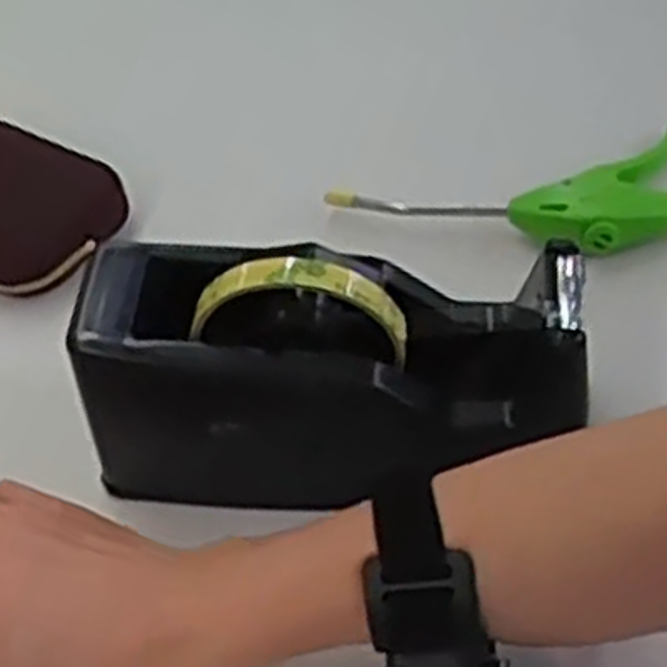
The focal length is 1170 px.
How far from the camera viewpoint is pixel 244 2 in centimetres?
122.8

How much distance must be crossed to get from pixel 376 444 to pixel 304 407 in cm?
3.1

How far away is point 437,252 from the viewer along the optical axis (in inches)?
22.88

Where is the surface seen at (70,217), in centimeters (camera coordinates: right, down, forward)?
(-12.5, -5.6, 57.8)

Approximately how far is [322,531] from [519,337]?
0.103 m

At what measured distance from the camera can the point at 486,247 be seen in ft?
1.883

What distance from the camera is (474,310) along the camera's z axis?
48.5cm

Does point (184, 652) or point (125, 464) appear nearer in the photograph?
point (184, 652)

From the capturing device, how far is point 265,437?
45.2 centimetres

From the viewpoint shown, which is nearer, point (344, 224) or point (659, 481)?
point (659, 481)

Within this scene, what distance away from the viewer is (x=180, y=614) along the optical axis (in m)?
0.383

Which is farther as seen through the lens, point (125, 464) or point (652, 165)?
point (652, 165)

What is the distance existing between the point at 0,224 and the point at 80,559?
235mm

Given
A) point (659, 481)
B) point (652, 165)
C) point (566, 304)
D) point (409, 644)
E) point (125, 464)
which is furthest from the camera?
point (652, 165)

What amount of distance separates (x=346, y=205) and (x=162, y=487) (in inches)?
6.98

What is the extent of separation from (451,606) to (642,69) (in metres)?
0.792

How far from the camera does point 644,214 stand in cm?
55.1

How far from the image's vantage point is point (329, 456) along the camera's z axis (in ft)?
1.488

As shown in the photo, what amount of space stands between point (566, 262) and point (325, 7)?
809 mm

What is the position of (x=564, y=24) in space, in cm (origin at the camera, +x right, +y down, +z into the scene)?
(20.0, -26.8, 100.3)

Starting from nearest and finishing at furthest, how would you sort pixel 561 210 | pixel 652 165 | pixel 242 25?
pixel 561 210
pixel 652 165
pixel 242 25

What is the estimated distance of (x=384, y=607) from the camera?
0.378 metres

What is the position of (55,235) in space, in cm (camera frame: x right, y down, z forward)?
(-13.2, -4.7, 57.5)
